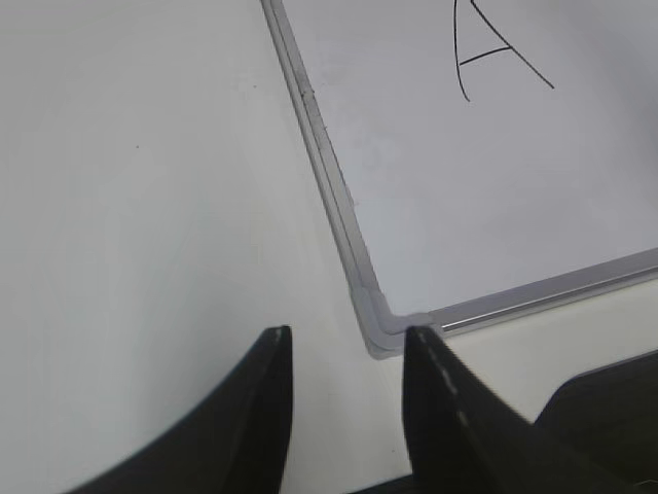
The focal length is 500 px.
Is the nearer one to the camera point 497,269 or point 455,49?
point 497,269

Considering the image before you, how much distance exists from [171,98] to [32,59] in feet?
0.530

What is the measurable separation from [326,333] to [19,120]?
348 mm

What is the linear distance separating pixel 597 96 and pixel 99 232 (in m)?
0.412

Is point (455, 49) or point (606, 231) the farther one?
point (455, 49)

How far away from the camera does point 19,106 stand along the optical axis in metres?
0.471

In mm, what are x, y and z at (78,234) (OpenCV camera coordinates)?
(-195, 3, 397)

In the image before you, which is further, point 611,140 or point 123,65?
point 123,65

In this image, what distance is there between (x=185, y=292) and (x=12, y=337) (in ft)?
0.404

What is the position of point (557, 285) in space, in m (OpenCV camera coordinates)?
(0.153, 0.037, 0.340)

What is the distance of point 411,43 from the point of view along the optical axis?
46.1 cm

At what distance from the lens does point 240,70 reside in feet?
1.540

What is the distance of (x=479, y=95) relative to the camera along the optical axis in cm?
42.5

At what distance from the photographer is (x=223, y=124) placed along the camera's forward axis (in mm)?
440

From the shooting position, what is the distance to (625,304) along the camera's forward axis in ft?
1.098

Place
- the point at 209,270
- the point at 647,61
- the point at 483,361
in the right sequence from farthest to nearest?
the point at 647,61 → the point at 209,270 → the point at 483,361

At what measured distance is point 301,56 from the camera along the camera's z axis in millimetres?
467

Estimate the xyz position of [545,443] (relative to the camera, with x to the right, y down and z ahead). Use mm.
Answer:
(31, 30, 72)

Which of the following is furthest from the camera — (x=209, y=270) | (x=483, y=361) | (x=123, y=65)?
(x=123, y=65)

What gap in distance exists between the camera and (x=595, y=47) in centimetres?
43.9

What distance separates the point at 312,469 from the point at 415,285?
0.134 m

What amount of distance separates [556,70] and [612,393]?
0.871 feet

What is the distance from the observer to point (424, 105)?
1.394ft
